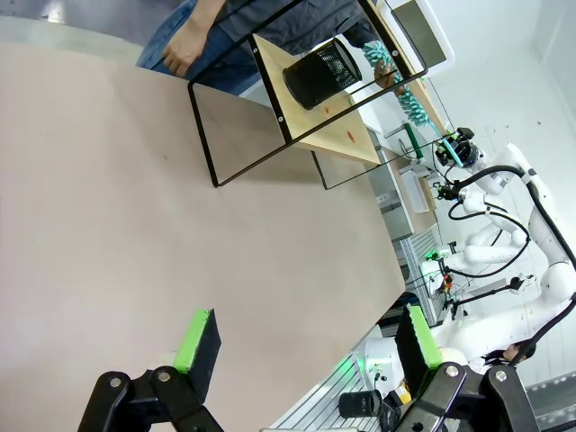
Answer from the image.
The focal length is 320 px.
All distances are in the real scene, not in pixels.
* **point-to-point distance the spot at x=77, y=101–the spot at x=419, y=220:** 2784 mm
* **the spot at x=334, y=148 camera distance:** 522 mm
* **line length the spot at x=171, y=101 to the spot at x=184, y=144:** 91 mm
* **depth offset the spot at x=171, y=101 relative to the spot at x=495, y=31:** -1984 mm
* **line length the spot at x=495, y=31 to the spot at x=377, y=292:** 3361 mm
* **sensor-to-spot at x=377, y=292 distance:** 957 mm
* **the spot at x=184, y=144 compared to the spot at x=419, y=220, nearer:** the spot at x=184, y=144
